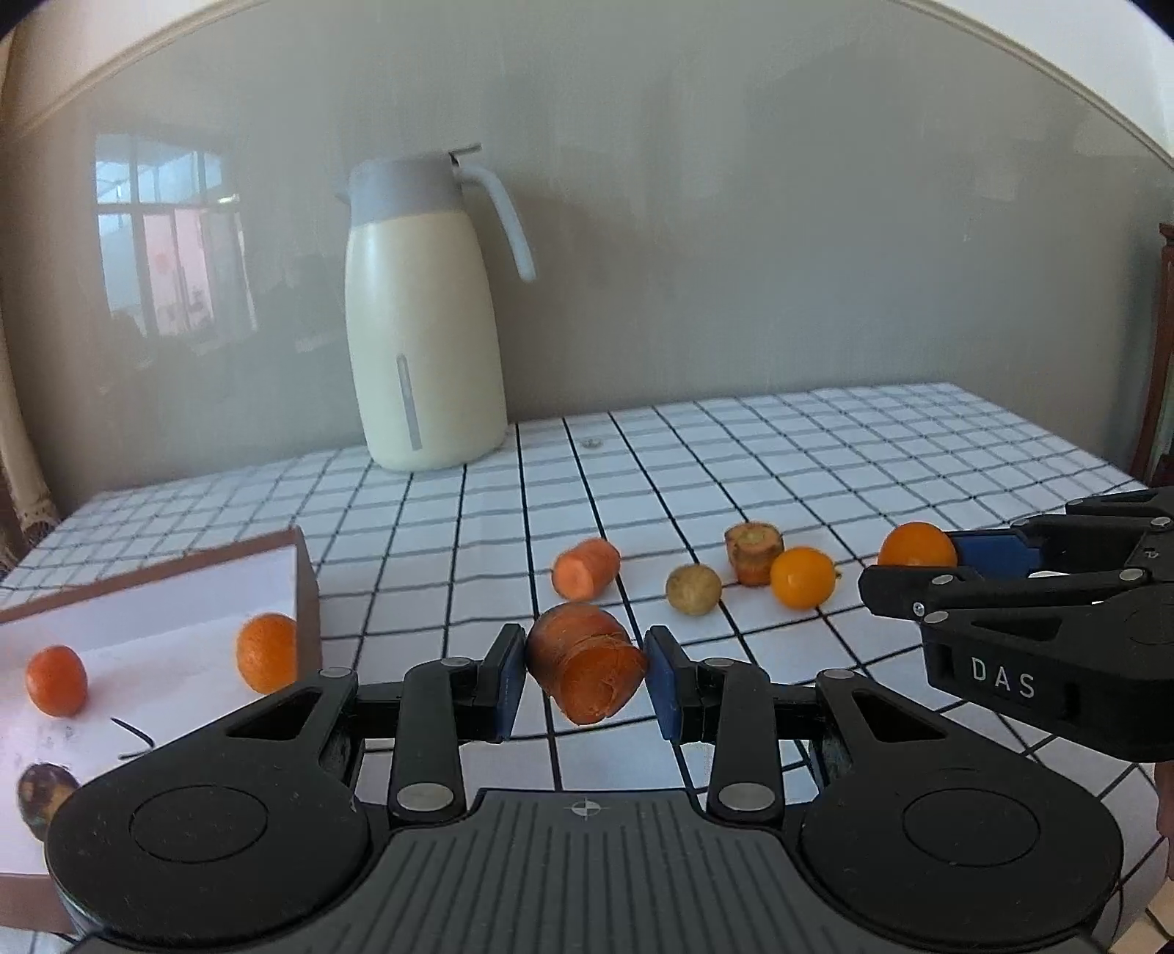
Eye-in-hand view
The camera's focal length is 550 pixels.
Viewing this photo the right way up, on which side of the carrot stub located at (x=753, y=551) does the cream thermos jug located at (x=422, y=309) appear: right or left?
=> left
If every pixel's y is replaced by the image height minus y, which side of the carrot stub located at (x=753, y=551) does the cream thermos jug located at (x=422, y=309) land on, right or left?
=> left
